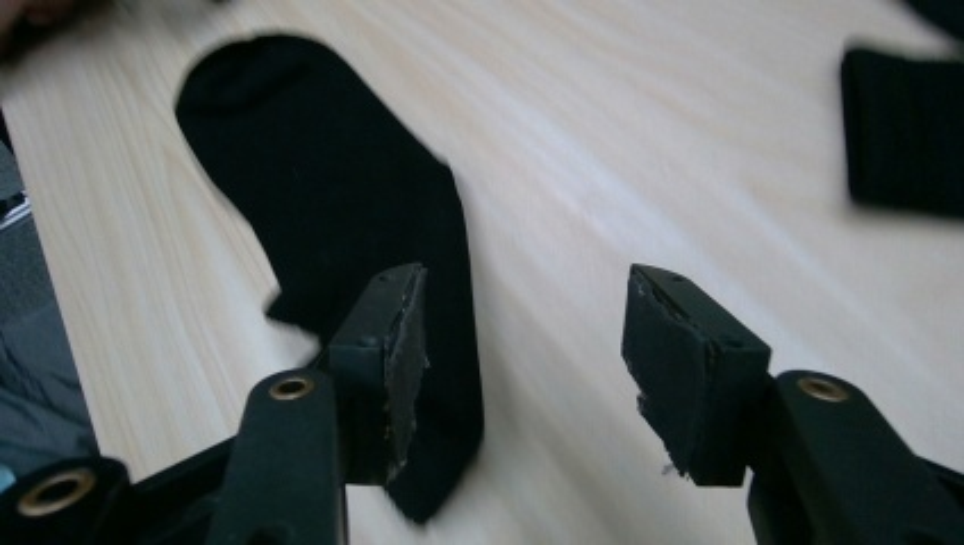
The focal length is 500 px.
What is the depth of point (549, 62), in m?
0.219
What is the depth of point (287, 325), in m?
0.184
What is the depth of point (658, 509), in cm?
14.0
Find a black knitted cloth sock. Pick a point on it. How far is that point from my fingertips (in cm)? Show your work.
Where the fingertips would meet: at (520, 300), depth: about 11.2 cm
Black knitted cloth sock: at (342, 194), depth: about 20.6 cm
Forward = object depth - fingertip depth = 20.6 - 11.2 = 9.4 cm
Right of the fingertips: about -6.7 cm
Down from the fingertips: about -3.9 cm
Straight-line distance = sqrt(forward^2 + right^2 + down^2) = sqrt(9.4^2 + (-6.7)^2 + (-3.9)^2) = 12.2 cm
